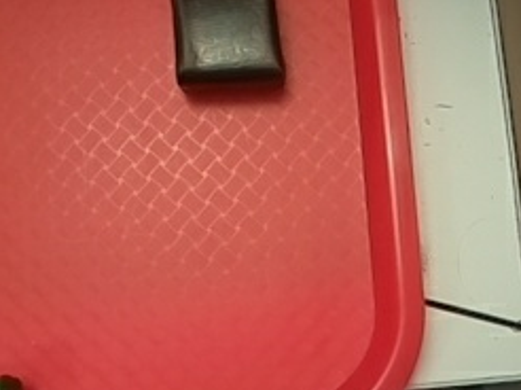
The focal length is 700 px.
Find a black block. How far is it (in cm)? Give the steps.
Position in the image: (225, 20)
Endpoints: (174, 25), (276, 21)
Size in the image = √((276 − 174)² + (25 − 21)²) = 102 px
Real size ≈ 4.4 cm
Distance from the camera = focal length × real size ÷ size in the image = 700 × 4.4 ÷ 102 = 30.2 cm
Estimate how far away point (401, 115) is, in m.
0.30
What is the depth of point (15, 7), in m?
0.32
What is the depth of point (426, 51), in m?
0.32
